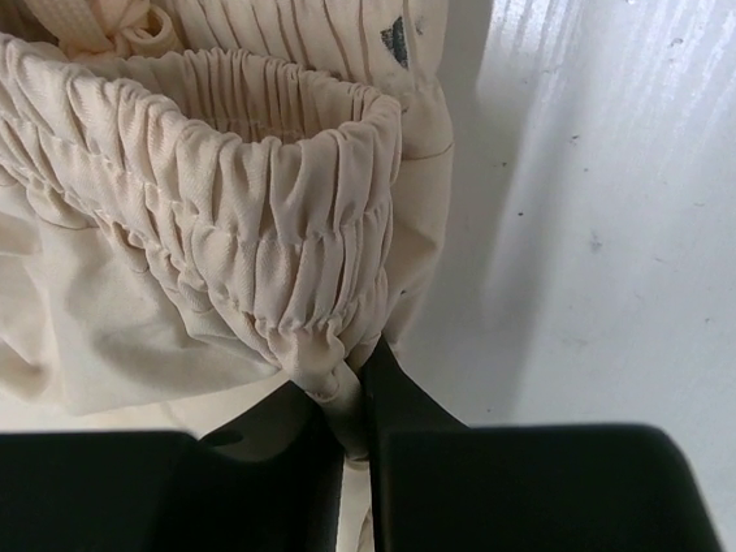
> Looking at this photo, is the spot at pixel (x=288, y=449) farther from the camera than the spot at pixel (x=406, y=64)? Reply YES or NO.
NO.
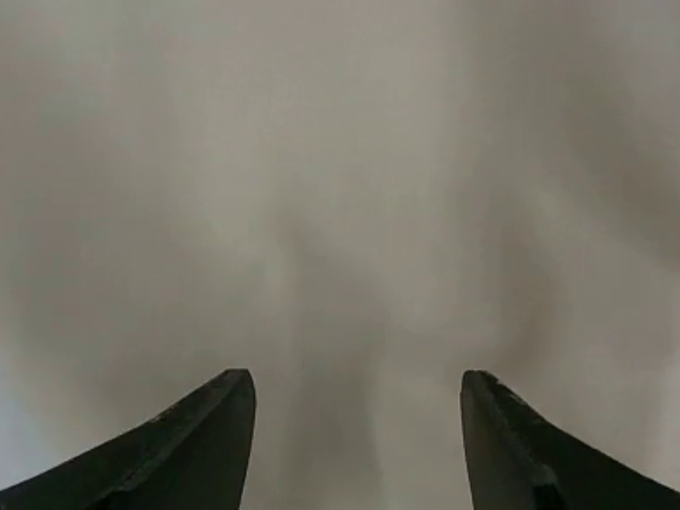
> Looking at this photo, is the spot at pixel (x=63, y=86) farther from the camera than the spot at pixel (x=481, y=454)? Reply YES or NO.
YES.
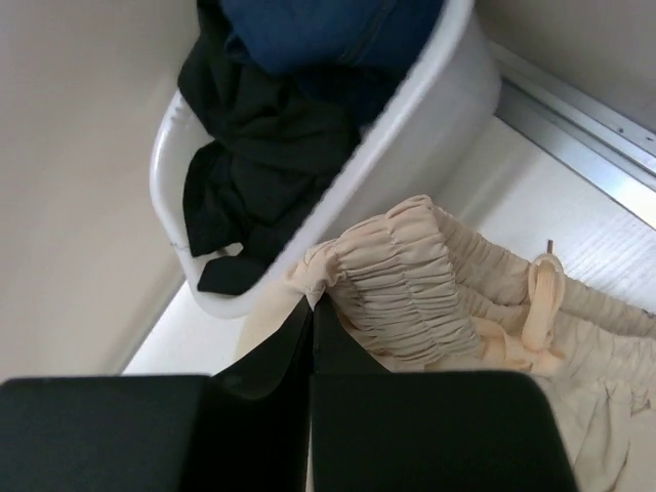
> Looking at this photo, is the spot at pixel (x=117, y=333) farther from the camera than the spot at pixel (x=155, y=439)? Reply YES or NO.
YES.
